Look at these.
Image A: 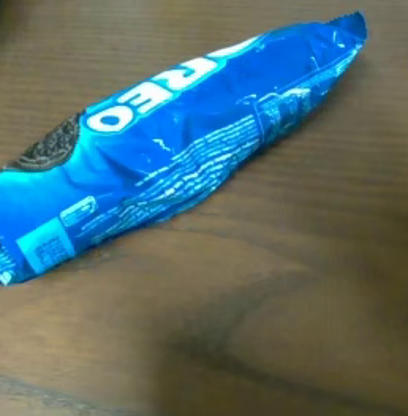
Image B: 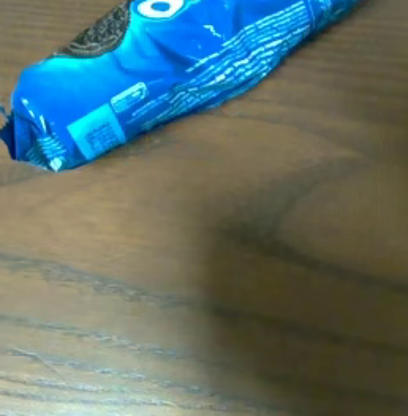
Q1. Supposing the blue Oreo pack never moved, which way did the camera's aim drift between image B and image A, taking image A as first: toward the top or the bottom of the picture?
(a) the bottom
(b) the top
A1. a

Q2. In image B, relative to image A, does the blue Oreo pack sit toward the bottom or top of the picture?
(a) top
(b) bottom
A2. a

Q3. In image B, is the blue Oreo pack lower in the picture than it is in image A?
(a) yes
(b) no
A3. b

